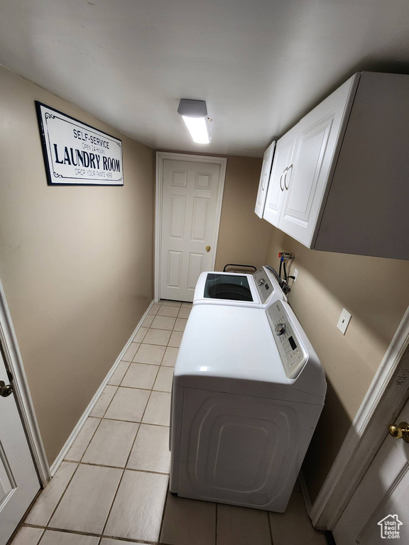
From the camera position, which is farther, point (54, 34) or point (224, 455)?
point (224, 455)

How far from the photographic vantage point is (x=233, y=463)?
1212 millimetres

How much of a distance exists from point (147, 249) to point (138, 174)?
933 millimetres

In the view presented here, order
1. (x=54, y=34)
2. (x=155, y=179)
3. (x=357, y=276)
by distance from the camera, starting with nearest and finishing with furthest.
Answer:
(x=54, y=34) < (x=357, y=276) < (x=155, y=179)

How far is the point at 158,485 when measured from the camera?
1.42 meters

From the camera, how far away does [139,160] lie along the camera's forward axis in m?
2.35

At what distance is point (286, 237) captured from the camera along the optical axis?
7.23 ft

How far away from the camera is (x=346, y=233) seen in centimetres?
73

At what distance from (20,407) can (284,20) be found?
1.77m

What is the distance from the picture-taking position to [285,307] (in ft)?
4.59

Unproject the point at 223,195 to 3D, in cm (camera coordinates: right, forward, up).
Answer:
(24, 292, 99)

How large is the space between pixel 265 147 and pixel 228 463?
2.36 m

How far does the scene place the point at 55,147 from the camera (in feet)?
3.85

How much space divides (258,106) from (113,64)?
2.06 feet

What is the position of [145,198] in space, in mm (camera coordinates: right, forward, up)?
(-692, 2650, 866)

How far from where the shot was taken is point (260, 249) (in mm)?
3072

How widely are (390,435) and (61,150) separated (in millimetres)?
2093

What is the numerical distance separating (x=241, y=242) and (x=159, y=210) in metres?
1.18

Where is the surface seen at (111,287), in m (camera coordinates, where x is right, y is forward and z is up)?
(-0.82, 2.02, -0.13)

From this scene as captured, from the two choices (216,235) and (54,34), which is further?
(216,235)

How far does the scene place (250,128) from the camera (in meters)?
1.44

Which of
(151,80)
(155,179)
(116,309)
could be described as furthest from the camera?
(155,179)

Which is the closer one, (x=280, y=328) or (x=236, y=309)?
(x=280, y=328)
